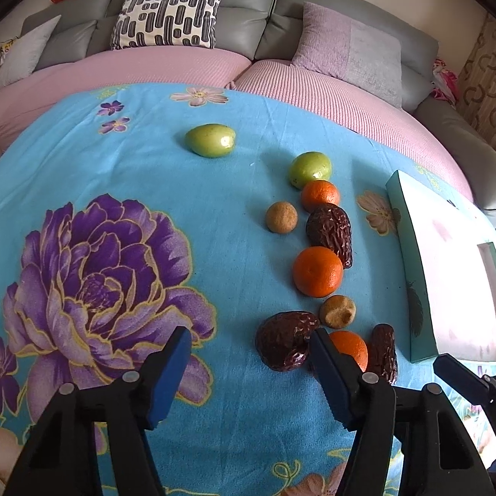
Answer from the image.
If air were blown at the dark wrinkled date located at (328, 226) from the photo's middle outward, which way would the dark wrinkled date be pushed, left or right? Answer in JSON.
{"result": "right"}
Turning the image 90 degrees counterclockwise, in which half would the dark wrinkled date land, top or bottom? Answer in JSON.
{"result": "top"}
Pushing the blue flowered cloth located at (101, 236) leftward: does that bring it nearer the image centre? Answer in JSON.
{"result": "no"}
